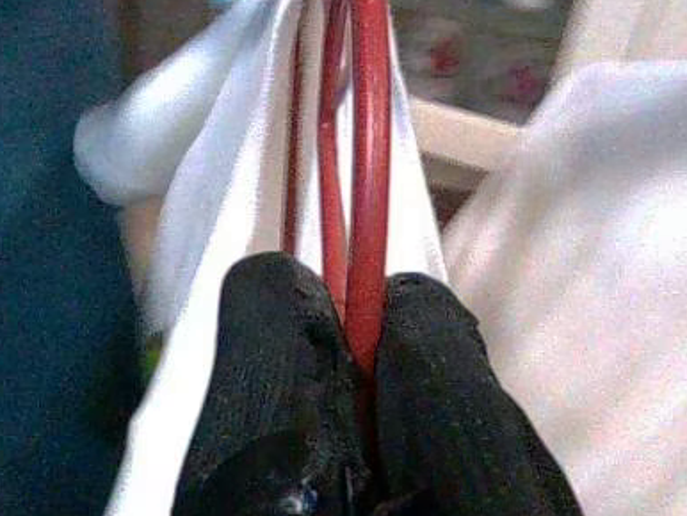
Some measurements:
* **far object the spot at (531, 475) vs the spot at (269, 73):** the spot at (269, 73)
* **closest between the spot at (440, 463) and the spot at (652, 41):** the spot at (440, 463)
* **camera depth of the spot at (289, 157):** 5 inches
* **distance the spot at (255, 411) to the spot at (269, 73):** 3 inches
